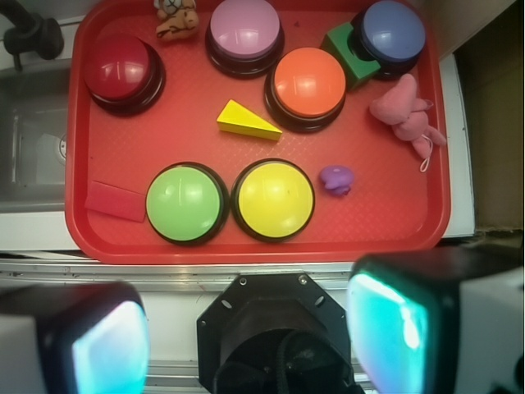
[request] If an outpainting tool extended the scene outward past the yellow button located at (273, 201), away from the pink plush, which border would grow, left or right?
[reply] Left
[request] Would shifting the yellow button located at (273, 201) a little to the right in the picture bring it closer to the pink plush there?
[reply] Yes
